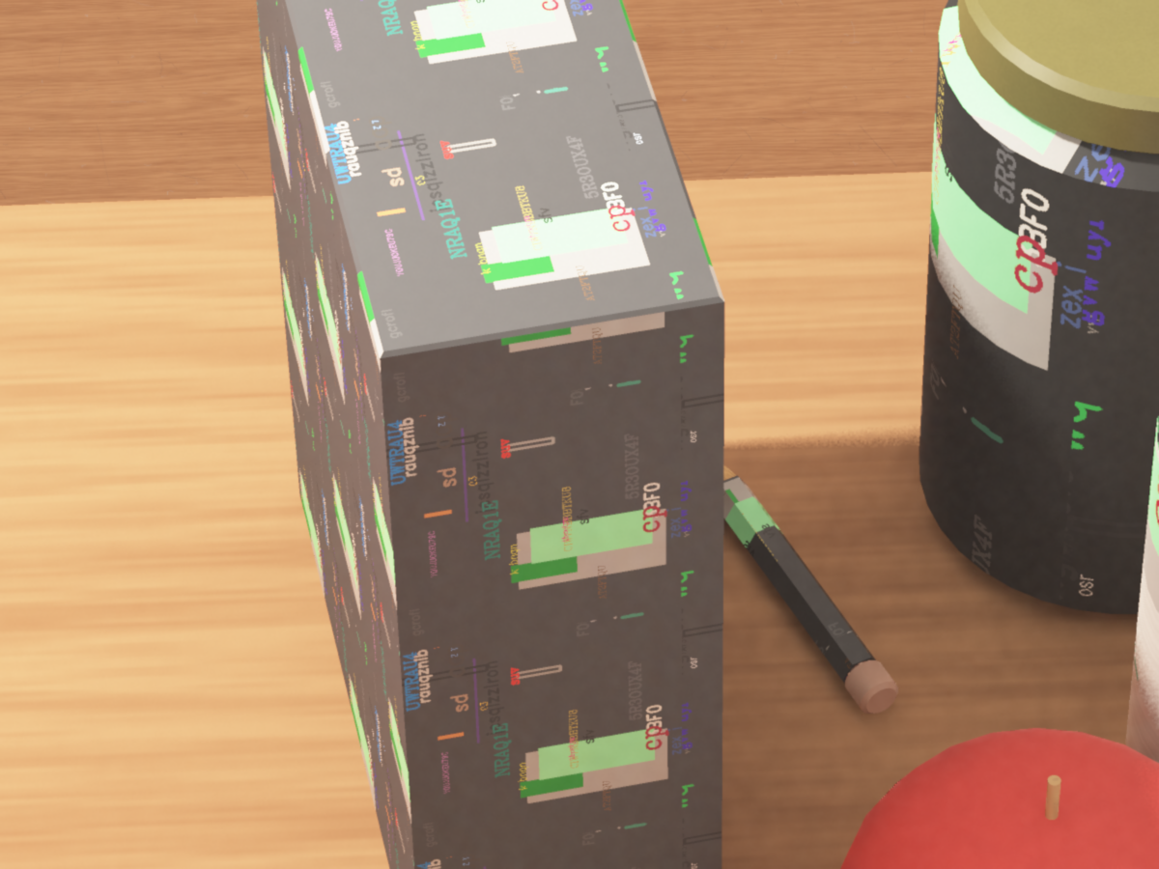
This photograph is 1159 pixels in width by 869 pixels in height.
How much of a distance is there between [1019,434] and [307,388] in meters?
0.151

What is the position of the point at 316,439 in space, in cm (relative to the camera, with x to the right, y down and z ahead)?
(-5.5, 0.1, 100.0)

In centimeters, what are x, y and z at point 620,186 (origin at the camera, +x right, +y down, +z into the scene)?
(0.7, -4.5, 86.3)

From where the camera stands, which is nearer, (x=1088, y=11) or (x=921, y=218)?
(x=1088, y=11)

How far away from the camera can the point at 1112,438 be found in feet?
3.271

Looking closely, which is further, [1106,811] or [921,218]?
[921,218]

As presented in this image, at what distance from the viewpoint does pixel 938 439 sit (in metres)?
1.038

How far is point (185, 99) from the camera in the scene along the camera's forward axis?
8.258ft

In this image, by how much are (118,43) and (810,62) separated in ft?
1.216

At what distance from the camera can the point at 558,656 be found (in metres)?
0.901

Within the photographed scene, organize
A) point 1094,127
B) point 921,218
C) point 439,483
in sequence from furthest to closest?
1. point 921,218
2. point 1094,127
3. point 439,483

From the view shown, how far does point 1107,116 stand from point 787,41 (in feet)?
5.280

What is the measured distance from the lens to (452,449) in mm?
855

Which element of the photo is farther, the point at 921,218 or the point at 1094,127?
the point at 921,218

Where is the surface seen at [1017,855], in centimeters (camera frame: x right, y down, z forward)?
(8.3, 8.0, 90.0)

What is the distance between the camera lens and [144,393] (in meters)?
1.096

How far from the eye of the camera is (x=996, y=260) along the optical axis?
0.979 metres

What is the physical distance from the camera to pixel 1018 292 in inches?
38.57

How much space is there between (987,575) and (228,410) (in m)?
0.179

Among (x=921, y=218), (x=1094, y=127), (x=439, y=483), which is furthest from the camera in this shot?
(x=921, y=218)

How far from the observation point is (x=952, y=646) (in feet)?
3.405

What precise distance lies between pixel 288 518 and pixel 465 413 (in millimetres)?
225

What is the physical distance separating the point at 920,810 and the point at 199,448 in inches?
9.36
